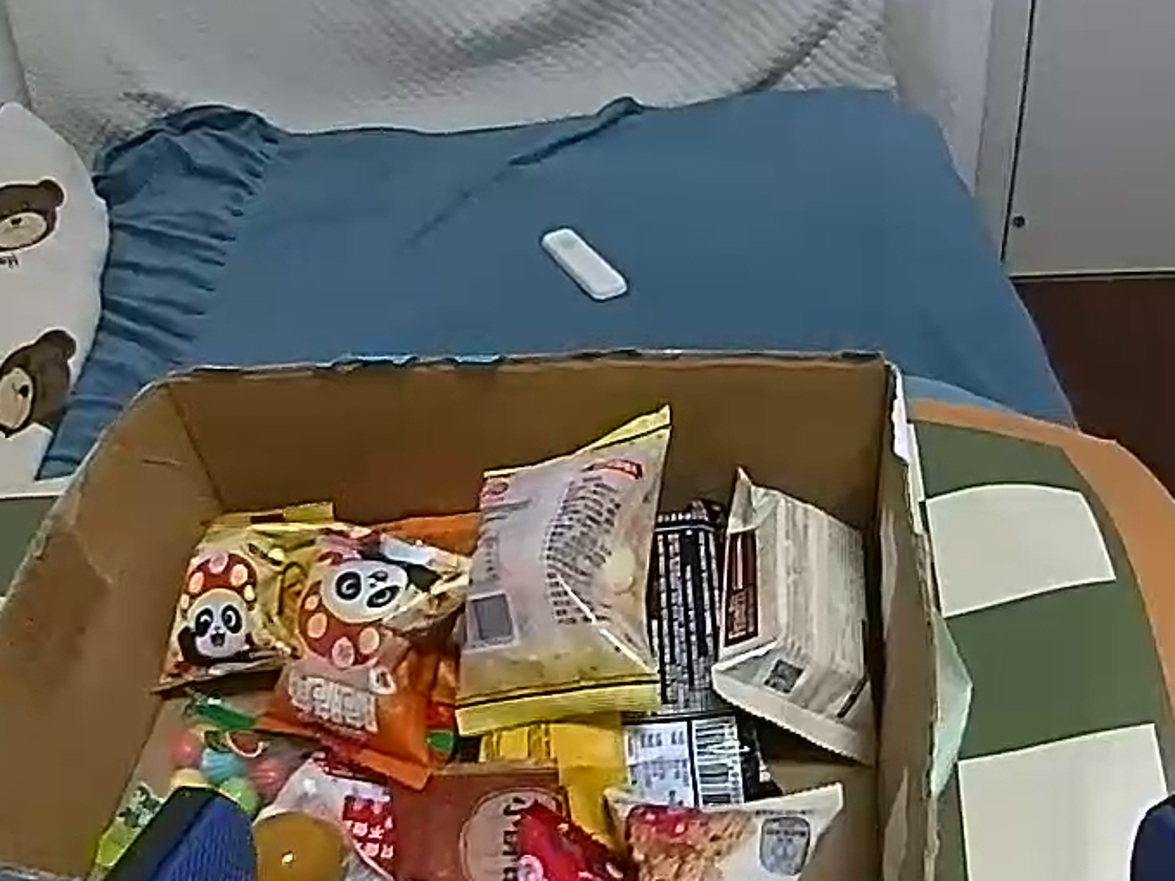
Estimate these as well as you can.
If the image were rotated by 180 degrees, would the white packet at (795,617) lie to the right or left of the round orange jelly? left
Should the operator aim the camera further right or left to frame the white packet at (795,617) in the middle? right
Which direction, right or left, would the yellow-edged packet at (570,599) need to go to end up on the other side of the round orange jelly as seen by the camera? left
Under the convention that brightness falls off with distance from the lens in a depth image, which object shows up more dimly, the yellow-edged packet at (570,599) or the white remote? the white remote
